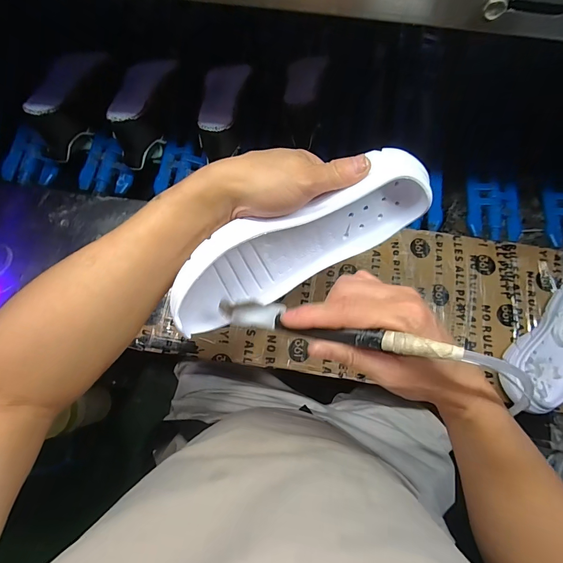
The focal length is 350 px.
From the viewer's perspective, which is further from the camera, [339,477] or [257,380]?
[257,380]

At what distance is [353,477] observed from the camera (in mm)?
294

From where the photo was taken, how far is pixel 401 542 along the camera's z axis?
0.221 m

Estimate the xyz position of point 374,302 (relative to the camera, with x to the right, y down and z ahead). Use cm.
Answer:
(6.5, 1.4, 24.4)

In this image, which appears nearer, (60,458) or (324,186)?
(324,186)

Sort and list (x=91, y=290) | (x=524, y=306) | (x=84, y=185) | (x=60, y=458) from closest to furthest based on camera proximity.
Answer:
(x=91, y=290) → (x=524, y=306) → (x=84, y=185) → (x=60, y=458)

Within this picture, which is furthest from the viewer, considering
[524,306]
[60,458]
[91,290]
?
[60,458]

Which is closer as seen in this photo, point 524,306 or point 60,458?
point 524,306

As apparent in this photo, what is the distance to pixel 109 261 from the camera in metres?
0.268

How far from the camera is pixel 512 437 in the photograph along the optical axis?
0.265 meters

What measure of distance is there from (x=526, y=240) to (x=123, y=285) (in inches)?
31.69

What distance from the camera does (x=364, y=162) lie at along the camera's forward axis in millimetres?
291

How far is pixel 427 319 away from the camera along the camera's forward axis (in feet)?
0.781

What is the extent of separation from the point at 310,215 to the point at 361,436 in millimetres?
402

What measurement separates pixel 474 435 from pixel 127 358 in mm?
1112

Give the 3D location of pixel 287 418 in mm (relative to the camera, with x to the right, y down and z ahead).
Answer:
(7, 175, 443)

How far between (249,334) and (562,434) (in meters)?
0.543

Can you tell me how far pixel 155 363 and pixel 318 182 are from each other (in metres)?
1.060

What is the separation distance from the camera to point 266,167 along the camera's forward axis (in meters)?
0.273

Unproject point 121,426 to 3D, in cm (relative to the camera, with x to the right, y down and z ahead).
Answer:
(-51.5, 46.7, 111.7)

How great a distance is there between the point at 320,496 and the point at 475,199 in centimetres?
60.0

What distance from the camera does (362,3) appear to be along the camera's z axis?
1.222 ft

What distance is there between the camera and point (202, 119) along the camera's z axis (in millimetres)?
553
